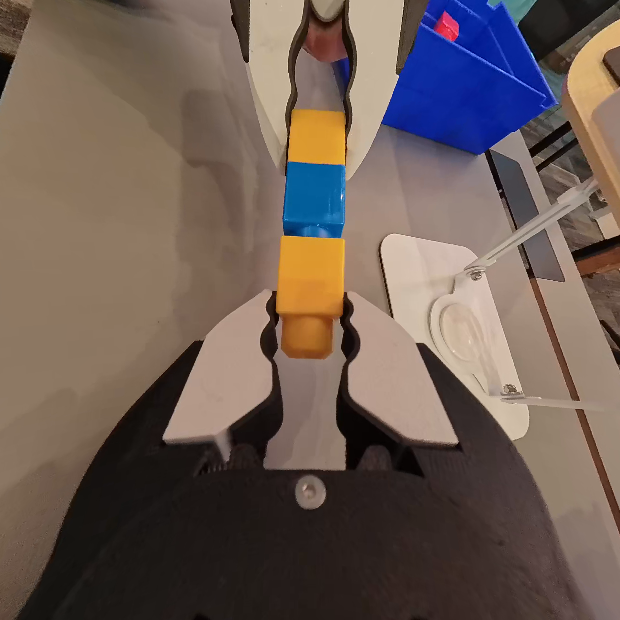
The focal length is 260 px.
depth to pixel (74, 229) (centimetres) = 16.9
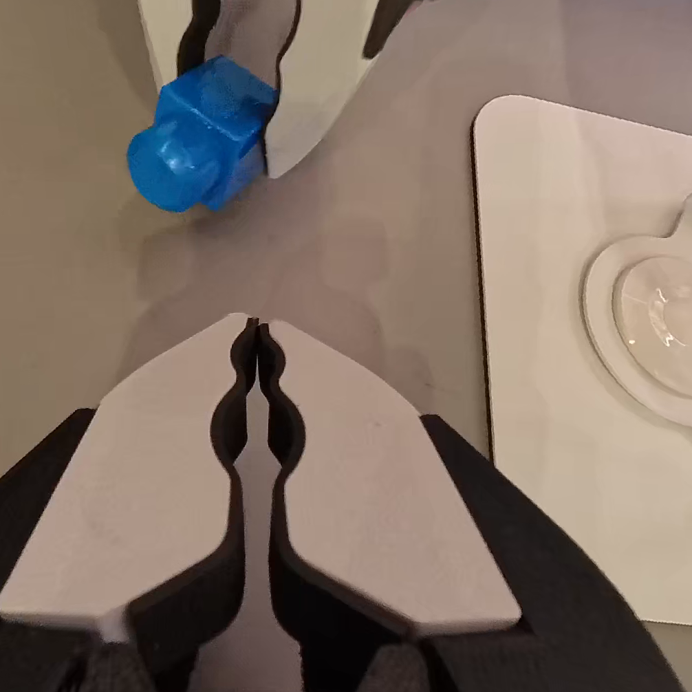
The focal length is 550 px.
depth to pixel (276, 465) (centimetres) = 18.3
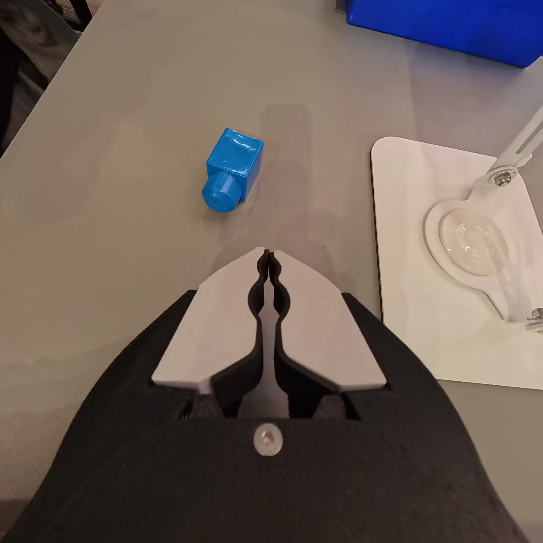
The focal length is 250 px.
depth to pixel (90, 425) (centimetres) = 5.6
